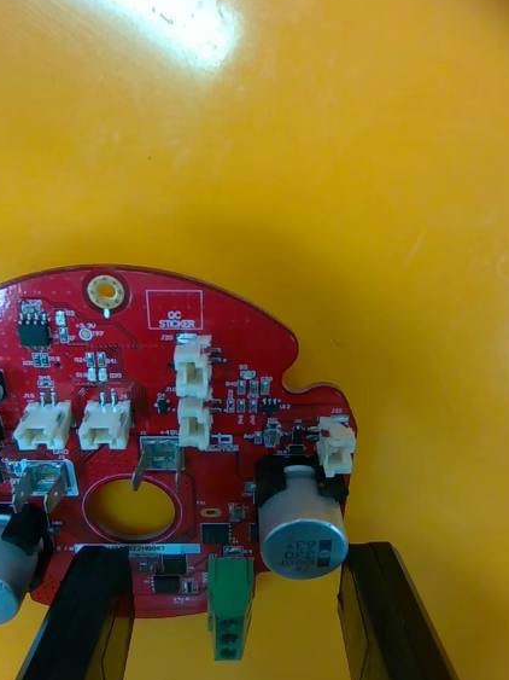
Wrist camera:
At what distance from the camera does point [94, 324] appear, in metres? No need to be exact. 0.08 metres.
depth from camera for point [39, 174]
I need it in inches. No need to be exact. 3 inches.
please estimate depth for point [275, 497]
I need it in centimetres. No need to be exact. 9 centimetres.
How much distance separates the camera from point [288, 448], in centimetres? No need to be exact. 9 centimetres.
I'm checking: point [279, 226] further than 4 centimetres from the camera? Yes.
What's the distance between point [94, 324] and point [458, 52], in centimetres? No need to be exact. 8 centimetres.
